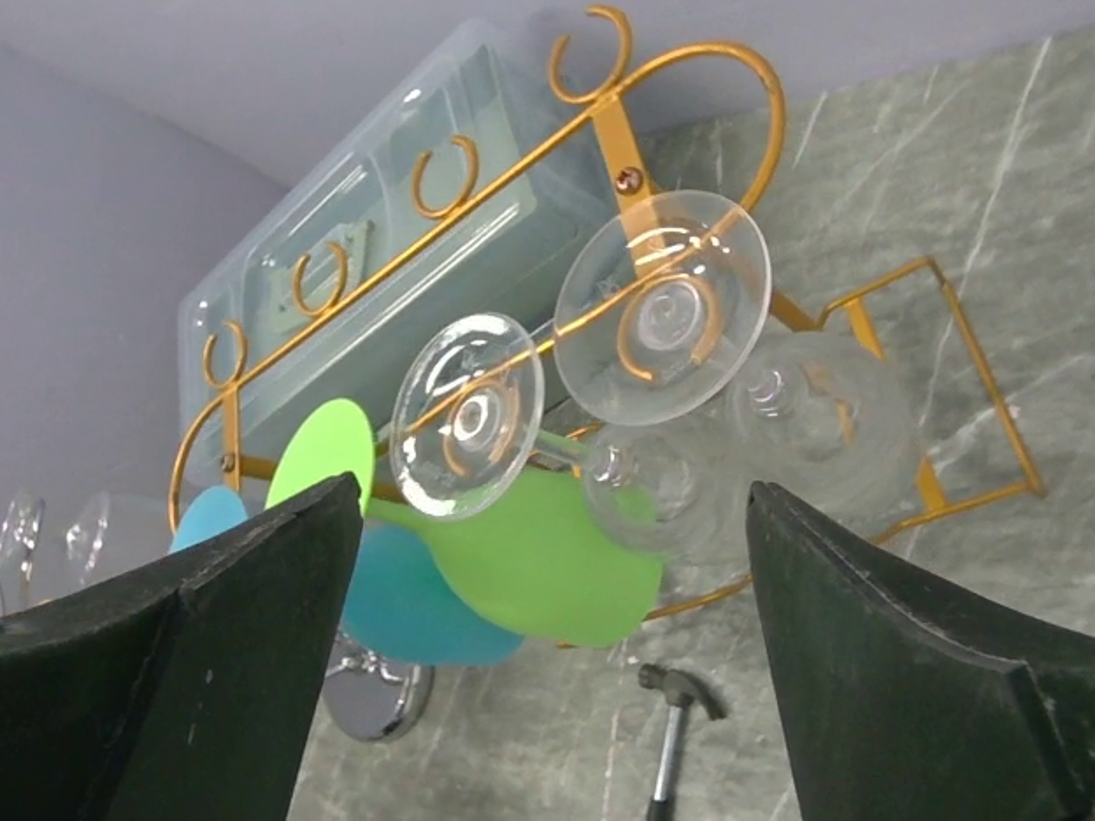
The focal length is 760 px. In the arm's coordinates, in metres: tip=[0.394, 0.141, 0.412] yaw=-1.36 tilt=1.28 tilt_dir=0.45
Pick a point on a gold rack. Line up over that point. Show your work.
Gold rack: pixel (604, 114)
Going straight down, the gripper lands at: (988, 599)
Offset right in the picture: about -0.031 m
Offset up in the picture: about 0.144 m
Picture right, in the arm's axes = (cos(yaw), sin(yaw)) = (cos(-1.36), sin(-1.36)) = (0.209, -0.978)
Picture up, in the arm's axes = (-sin(yaw), cos(yaw)) = (0.978, 0.209)
Move = offset right * picture right + offset up * picture up = -0.031 * (0.209, -0.978) + 0.144 * (0.978, 0.209) = (0.134, 0.060) m
Goal = tip + move = (0.394, 0.141) + (0.134, 0.060) = (0.528, 0.201) m
Distance to move = sqrt(0.134^2 + 0.060^2) = 0.147 m
Lined up already (within 0.02 m)? 0.147 >= 0.02, so no
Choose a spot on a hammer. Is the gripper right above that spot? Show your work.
Hammer: pixel (687, 690)
Going straight down, the gripper lands at: (988, 599)
Offset right in the picture: about -0.199 m
Offset up in the picture: about -0.055 m
Picture right, in the arm's axes = (cos(yaw), sin(yaw)) = (cos(-1.36), sin(-1.36)) = (0.209, -0.978)
Picture up, in the arm's axes = (-sin(yaw), cos(yaw)) = (0.978, 0.209)
Move = offset right * picture right + offset up * picture up = -0.199 * (0.209, -0.978) + (-0.055) * (0.978, 0.209) = (-0.095, 0.183) m
Goal = tip + move = (0.394, 0.141) + (-0.095, 0.183) = (0.299, 0.324) m
Distance to move = sqrt((-0.095)^2 + 0.183^2) = 0.206 m
Lined up (within 0.02 m)? 0.206 >= 0.02, so no
